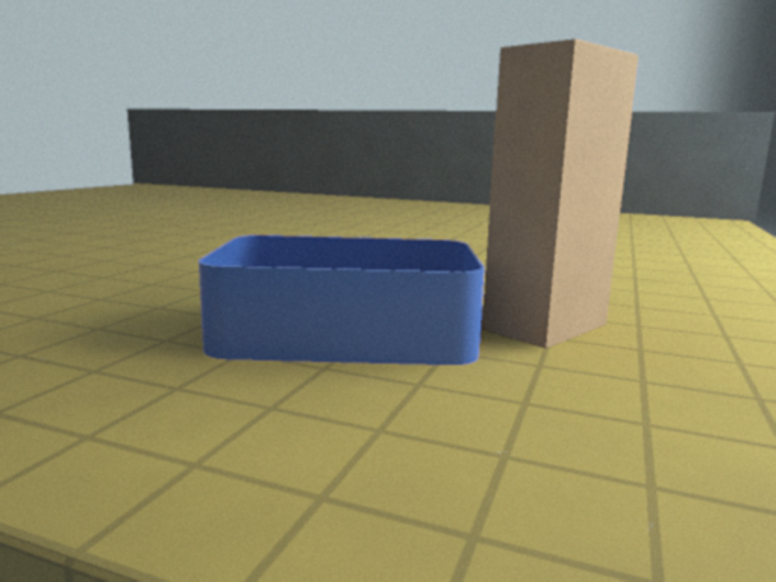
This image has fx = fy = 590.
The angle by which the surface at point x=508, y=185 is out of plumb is 0 deg.
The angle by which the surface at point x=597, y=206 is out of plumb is 0 deg.
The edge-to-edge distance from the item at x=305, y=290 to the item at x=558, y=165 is 0.9cm.
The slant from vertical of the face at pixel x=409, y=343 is 0 deg.
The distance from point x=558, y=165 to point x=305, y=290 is 17.1cm.
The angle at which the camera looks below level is 14 deg.
